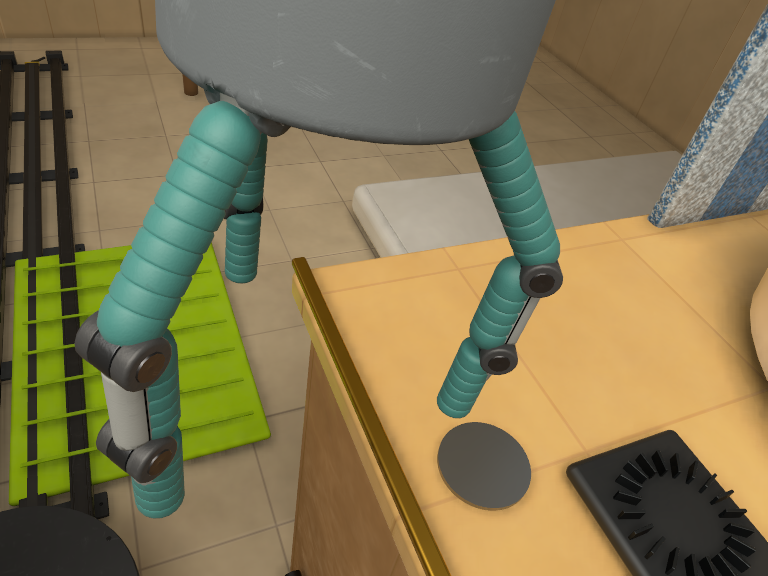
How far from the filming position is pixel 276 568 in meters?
1.319

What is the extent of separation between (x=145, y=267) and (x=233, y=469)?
4.770ft

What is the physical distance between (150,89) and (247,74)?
302.3 cm

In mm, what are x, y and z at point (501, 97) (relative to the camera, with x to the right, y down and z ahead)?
(28, -45, 140)

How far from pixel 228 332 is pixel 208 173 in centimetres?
168.5

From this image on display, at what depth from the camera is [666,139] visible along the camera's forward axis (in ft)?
10.536

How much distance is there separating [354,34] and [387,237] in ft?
6.366

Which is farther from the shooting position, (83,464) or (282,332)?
(282,332)

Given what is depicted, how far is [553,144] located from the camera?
298.9 centimetres

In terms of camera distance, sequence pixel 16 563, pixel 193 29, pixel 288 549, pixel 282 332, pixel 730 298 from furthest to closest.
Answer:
pixel 282 332
pixel 288 549
pixel 16 563
pixel 730 298
pixel 193 29

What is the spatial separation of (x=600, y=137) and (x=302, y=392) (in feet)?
7.504

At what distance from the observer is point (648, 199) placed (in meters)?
2.458

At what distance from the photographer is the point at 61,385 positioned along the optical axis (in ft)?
5.066

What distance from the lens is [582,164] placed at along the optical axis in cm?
259.5

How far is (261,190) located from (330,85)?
15.0cm

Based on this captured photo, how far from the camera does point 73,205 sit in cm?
211.2

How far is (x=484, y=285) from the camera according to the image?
0.751 metres

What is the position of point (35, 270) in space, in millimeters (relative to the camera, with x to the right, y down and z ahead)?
(-1081, -54, 1822)

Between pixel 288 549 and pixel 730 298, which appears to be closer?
pixel 730 298

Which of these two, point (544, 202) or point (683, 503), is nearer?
point (544, 202)

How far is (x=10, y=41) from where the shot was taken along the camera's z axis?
9.654 ft

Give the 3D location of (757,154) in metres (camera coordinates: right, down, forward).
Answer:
(0.555, -0.198, 0.872)

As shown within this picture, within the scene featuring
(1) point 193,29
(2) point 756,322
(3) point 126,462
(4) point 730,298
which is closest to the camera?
(1) point 193,29
